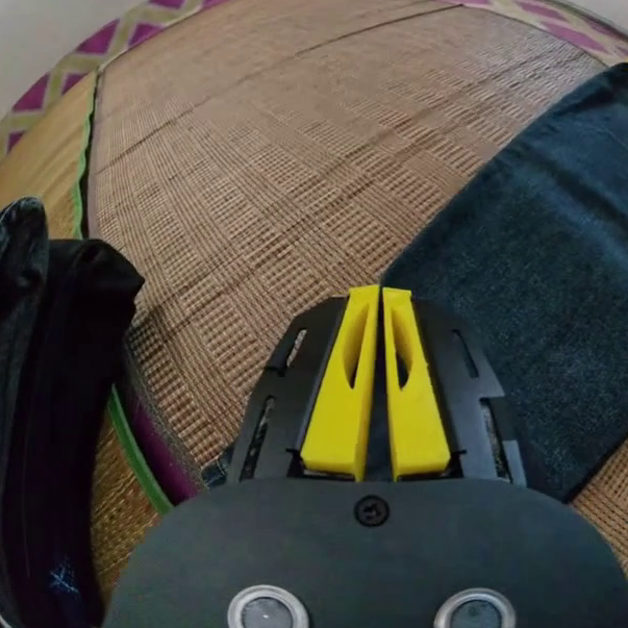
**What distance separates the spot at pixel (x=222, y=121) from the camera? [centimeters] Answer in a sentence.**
Measured from the camera, the spot at pixel (x=222, y=121) is 37.7 centimeters away.

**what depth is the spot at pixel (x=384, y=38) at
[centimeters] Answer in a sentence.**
The spot at pixel (x=384, y=38) has a depth from the camera of 39.0 centimeters.

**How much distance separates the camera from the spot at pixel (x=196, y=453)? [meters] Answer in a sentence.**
The camera sees the spot at pixel (x=196, y=453) at a depth of 0.228 meters.

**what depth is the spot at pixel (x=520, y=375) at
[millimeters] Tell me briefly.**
The depth of the spot at pixel (x=520, y=375) is 169 millimeters.

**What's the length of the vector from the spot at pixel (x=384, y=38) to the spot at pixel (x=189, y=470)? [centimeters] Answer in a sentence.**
Measured in 3D, the distance from the spot at pixel (x=384, y=38) to the spot at pixel (x=189, y=470) is 70.8 centimeters.

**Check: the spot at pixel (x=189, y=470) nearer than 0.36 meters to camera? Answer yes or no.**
Yes

